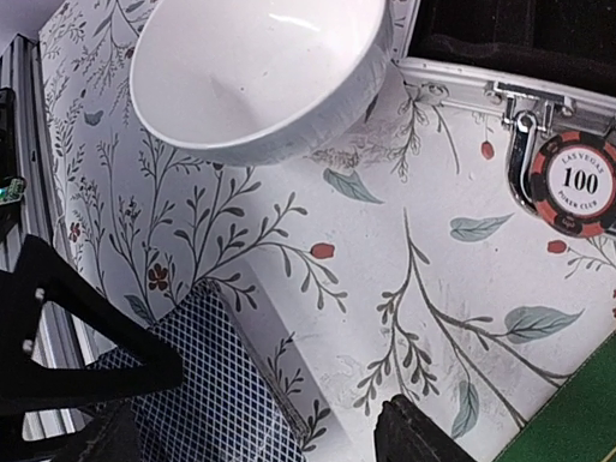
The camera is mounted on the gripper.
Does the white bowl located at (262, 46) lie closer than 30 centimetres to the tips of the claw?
Yes.

